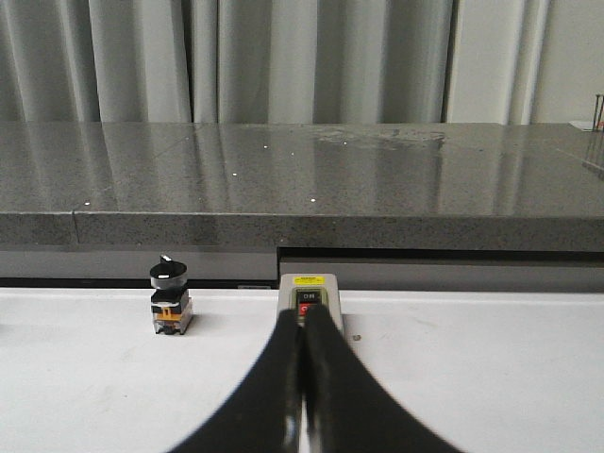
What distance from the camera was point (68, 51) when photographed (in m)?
1.08

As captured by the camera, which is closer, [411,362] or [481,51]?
[411,362]

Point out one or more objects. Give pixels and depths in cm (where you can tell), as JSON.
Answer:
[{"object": "grey control box", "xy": [309, 302]}, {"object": "black-capped switch", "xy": [171, 295], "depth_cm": 44.6}]

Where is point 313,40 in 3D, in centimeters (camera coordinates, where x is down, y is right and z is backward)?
(-39.7, 3.4, -105.6)

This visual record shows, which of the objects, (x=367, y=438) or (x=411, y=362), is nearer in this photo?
(x=367, y=438)

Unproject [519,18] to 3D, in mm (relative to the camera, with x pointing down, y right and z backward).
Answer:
(-422, 472, -1003)

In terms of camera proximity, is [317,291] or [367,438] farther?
[317,291]

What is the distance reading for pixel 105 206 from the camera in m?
0.54

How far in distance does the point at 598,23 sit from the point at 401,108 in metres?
0.44

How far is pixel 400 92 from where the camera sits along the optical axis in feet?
3.69

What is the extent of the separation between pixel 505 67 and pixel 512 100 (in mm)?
76

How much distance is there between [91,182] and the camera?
63.4 centimetres

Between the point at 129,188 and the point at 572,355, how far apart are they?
1.738 ft

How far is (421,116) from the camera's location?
1.13 m

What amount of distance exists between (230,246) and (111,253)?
138 millimetres

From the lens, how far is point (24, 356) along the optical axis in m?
0.43

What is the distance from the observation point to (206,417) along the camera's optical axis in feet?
1.18

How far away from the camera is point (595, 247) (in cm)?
50.2
